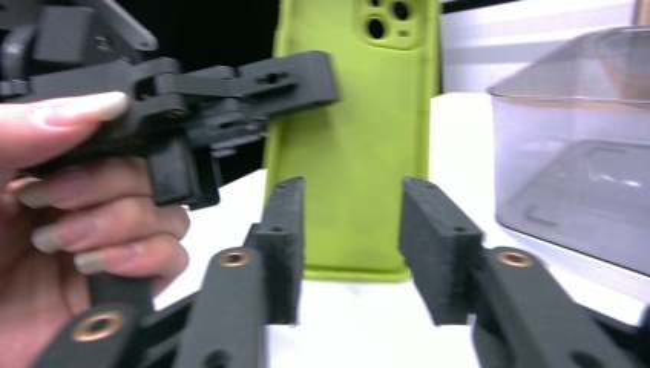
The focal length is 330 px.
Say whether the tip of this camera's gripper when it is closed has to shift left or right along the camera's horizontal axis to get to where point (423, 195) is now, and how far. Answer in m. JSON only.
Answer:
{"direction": "right", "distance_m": 0.018}

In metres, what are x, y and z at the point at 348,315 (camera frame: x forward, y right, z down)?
(0.210, 0.015, 0.083)

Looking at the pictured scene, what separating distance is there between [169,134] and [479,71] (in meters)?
1.603

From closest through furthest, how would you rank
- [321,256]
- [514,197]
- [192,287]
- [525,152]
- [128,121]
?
1. [128,121]
2. [321,256]
3. [525,152]
4. [514,197]
5. [192,287]

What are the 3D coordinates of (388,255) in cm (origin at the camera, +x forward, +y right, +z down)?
(15.2, 2.9, 3.3)

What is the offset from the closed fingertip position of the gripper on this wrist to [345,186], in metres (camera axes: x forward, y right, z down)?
(0.042, 0.001, -0.005)

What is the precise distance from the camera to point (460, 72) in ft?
4.977

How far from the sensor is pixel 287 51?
0.523ft

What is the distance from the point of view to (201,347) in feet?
0.154

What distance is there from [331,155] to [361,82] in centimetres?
3.9

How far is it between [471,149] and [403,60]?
0.234 meters

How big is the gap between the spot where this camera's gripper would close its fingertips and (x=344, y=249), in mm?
45

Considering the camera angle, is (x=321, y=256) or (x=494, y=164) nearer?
(x=321, y=256)

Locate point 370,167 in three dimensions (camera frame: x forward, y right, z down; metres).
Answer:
(0.157, 0.021, -0.007)

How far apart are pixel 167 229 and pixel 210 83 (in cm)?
6.7

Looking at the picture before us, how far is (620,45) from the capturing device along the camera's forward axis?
0.269 metres

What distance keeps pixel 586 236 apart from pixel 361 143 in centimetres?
15.2

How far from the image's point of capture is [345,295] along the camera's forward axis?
8.87 inches

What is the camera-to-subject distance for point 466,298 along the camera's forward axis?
0.075 meters

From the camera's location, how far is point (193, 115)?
0.428 ft

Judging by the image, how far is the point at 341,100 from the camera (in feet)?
0.517

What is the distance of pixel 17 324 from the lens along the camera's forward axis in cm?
12.5

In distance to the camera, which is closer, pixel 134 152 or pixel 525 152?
pixel 134 152

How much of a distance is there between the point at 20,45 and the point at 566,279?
0.294 meters

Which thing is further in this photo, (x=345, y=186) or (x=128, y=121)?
(x=345, y=186)

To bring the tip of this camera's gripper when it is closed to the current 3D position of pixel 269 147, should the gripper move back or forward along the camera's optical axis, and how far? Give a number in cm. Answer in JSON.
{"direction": "forward", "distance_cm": 3.8}

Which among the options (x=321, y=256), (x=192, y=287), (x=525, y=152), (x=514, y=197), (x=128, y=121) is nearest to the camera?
(x=128, y=121)
